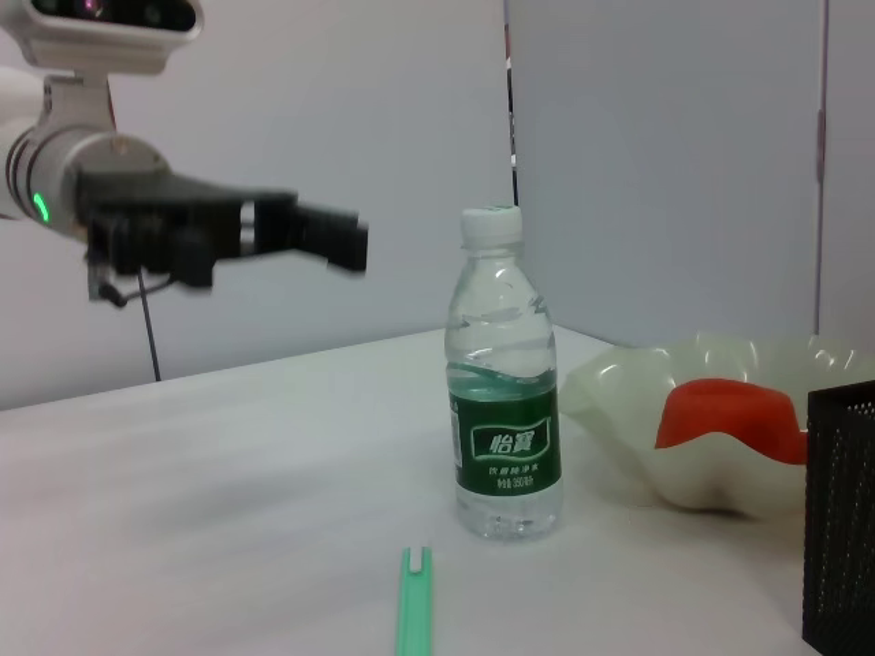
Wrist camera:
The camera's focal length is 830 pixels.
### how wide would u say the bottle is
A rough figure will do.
Approximately 6 cm

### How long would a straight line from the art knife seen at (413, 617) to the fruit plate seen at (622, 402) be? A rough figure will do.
Approximately 25 cm

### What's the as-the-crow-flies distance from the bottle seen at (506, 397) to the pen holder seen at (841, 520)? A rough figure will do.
Approximately 17 cm

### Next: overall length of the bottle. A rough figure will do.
Approximately 18 cm

